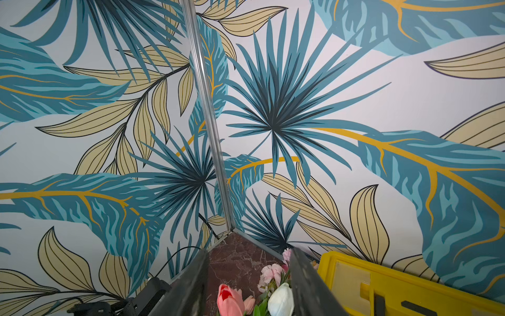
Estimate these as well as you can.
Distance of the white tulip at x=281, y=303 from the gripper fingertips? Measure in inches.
8.2
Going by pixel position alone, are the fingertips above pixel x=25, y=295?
yes
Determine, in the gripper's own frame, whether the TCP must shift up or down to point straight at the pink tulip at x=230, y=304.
down
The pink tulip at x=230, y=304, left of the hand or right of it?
left
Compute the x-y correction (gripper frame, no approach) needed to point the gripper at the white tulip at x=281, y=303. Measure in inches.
right 1.8, down 7.5
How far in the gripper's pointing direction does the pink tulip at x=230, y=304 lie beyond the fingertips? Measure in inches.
2.4
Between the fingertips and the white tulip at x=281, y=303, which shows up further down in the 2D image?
the white tulip at x=281, y=303
